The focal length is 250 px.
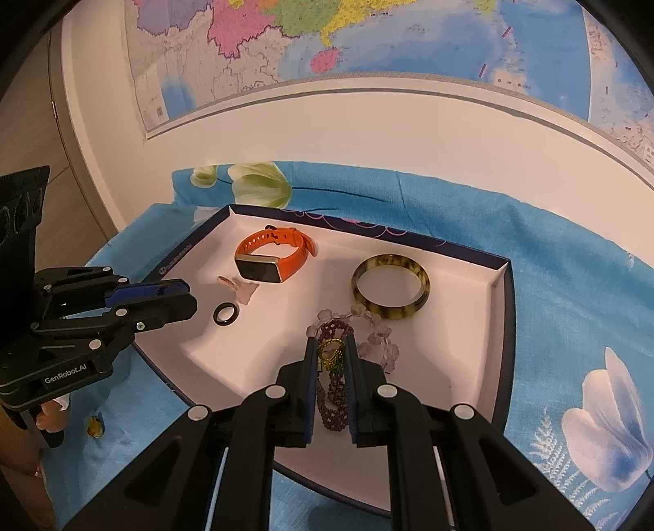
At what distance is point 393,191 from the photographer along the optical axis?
0.807ft

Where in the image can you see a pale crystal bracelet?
[377, 338]

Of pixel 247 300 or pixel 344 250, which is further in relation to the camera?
pixel 344 250

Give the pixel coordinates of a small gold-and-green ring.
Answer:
(330,351)

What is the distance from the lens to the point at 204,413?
2.54 inches

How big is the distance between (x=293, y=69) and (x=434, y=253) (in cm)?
25.5

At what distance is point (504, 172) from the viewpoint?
0.188 metres

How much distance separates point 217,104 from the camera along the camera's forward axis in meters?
0.282

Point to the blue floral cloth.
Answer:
(572,286)

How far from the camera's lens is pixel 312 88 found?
0.220m

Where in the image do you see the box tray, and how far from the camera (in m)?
(496,286), 0.171 m

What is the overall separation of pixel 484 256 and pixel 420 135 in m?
0.139

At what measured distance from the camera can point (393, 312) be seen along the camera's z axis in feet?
0.551

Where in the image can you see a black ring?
[225,314]

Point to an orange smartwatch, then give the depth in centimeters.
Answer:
[267, 257], 19.8 centimeters

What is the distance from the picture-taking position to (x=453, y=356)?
0.481 ft

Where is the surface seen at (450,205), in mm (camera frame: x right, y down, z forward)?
(122, -78, 222)

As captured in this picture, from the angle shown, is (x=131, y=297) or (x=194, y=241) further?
(x=194, y=241)

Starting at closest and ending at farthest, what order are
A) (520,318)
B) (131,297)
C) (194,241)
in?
(131,297), (520,318), (194,241)

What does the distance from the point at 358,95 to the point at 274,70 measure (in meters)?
0.114

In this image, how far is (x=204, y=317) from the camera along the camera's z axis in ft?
0.637

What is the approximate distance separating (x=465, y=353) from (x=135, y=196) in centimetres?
99.4

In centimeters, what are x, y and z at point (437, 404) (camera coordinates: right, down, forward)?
(6.6, 7.3, 12.8)
